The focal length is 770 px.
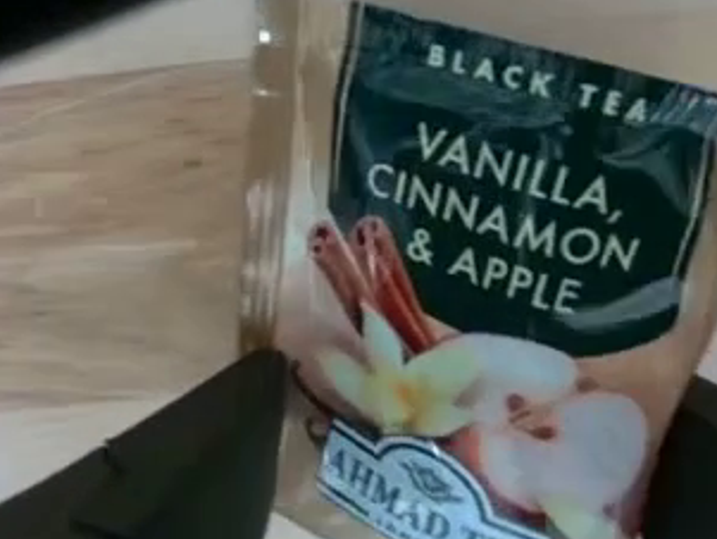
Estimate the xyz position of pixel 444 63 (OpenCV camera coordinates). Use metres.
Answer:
(0.009, -0.022, 0.083)

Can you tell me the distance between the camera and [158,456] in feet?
0.243

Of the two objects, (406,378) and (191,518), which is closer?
(191,518)

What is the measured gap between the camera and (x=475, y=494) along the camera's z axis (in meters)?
0.095

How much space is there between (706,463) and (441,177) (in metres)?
0.041

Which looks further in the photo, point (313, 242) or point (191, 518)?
point (313, 242)

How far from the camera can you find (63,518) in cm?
6.3

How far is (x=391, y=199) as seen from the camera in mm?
89

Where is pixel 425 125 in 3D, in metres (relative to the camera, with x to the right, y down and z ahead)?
(0.008, -0.016, 0.086)

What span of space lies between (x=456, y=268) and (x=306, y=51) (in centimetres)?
3.1

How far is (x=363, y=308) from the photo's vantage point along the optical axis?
0.307 ft

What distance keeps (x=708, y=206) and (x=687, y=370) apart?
0.061 feet

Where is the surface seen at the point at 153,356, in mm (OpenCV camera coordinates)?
(-30, 13, 116)

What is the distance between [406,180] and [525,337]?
0.073 feet

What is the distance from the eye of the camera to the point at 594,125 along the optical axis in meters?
0.079

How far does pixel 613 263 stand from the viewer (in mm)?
82

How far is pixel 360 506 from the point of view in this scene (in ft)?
0.328

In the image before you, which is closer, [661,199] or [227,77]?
[661,199]

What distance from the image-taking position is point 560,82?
7.8cm

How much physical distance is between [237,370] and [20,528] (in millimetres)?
38
